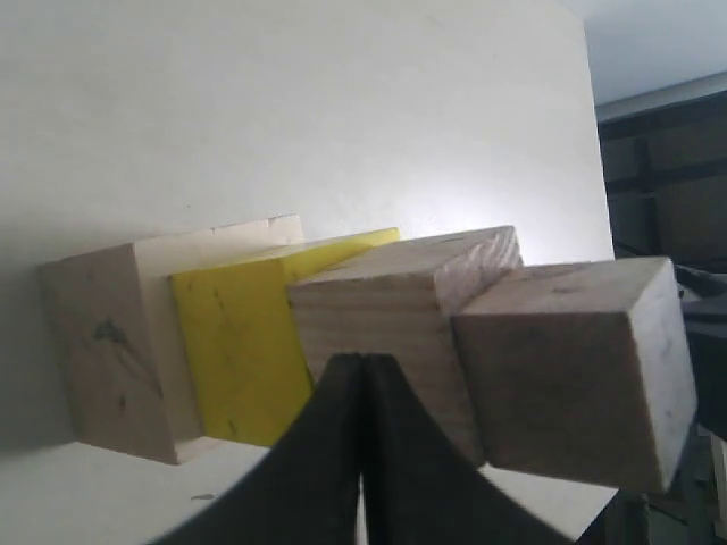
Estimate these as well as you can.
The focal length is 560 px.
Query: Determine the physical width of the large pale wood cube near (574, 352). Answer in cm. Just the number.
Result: 5.2
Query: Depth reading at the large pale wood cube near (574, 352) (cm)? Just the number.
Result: 11.8
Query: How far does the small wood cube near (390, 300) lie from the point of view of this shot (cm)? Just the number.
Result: 14.0
